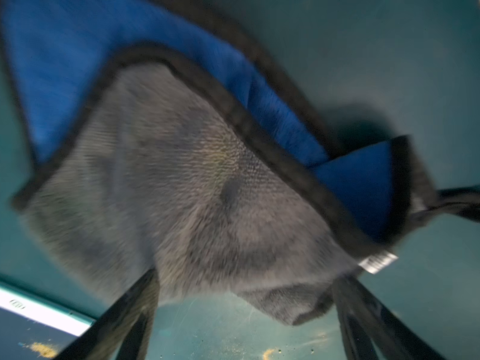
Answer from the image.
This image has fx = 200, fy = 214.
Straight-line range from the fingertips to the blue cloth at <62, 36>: 0.145m.
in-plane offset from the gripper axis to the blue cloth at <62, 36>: Left 0.091m, up 0.099m.
